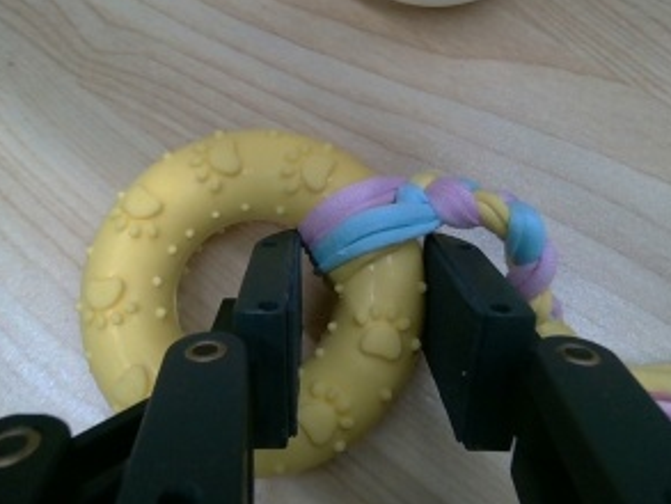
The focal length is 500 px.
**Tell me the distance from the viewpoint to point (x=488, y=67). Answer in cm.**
about 13.2 cm

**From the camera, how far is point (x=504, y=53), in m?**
about 0.133 m

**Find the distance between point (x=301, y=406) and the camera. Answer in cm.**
about 8.4 cm

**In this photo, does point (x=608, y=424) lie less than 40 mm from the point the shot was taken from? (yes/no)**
no

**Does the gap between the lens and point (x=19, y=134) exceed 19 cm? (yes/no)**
no

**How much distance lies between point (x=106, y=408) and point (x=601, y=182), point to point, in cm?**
about 12.9 cm

